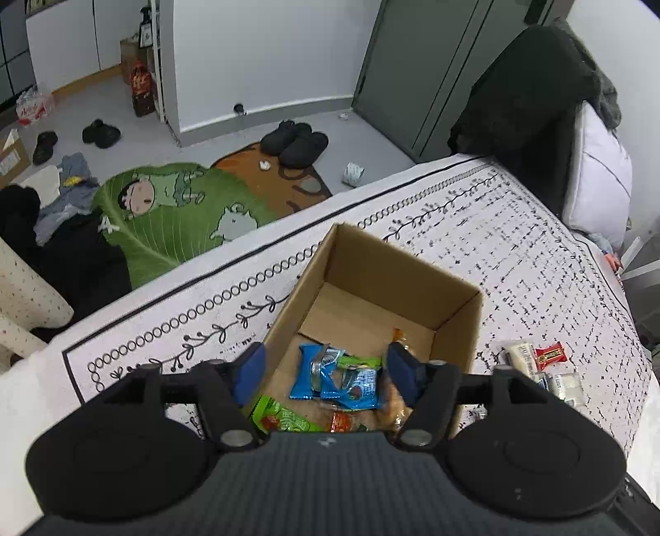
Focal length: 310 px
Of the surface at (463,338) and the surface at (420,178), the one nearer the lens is the surface at (463,338).
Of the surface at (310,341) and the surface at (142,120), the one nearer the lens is the surface at (310,341).
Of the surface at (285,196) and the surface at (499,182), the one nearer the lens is the surface at (499,182).
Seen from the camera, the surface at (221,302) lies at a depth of 30.9 cm.
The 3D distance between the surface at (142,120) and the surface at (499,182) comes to 148.1 cm.
